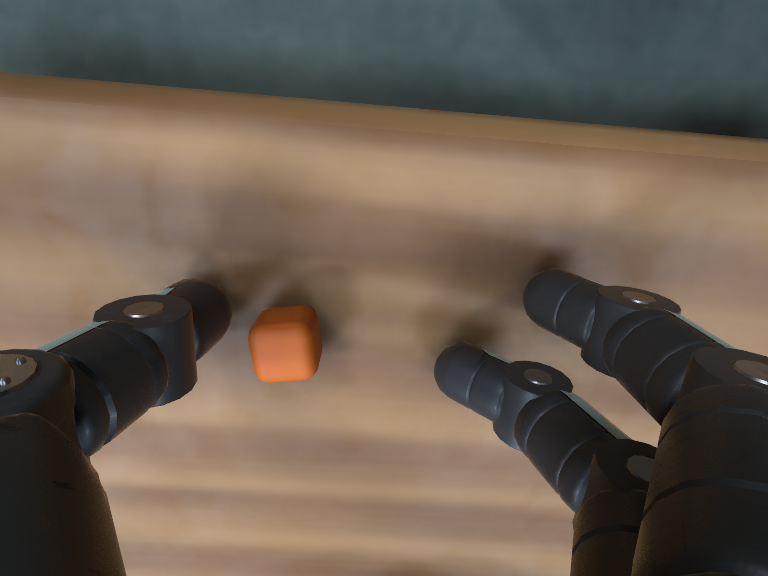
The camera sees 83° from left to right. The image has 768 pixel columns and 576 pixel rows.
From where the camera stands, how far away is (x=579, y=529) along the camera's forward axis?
92mm

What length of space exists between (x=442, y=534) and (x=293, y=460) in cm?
8.0

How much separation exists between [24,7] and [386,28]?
0.66 metres

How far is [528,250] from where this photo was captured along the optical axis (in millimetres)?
153

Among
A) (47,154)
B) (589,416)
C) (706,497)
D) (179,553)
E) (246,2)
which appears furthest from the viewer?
(246,2)

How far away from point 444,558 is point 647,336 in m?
0.16

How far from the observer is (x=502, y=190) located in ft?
0.48

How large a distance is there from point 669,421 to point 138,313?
0.12m

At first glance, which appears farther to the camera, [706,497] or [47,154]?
[47,154]

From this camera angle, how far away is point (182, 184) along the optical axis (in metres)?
0.14

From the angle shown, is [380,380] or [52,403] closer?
[52,403]

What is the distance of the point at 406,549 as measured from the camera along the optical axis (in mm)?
205

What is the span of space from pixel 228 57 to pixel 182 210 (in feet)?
2.70

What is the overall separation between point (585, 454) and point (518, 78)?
886mm

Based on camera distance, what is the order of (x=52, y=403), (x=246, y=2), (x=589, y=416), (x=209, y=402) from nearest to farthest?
(x=52, y=403), (x=589, y=416), (x=209, y=402), (x=246, y=2)

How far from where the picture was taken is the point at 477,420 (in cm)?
17.9

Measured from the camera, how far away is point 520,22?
31.73 inches

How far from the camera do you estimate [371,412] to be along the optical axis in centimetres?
17.7

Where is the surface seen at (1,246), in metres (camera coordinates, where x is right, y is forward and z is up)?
(-0.133, 0.149, 0.014)

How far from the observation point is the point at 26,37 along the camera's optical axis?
803 millimetres

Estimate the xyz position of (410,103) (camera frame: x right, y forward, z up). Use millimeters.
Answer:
(52, 853, 365)

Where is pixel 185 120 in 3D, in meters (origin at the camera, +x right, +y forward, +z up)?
(-0.063, 0.137, 0.053)

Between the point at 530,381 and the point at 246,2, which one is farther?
the point at 246,2
